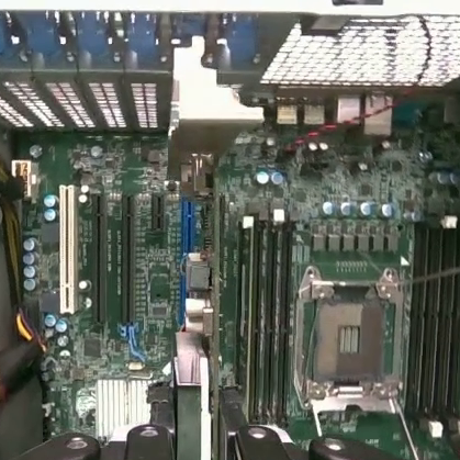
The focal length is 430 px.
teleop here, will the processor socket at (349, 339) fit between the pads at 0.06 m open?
No.
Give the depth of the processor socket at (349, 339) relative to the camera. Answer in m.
0.306 m.
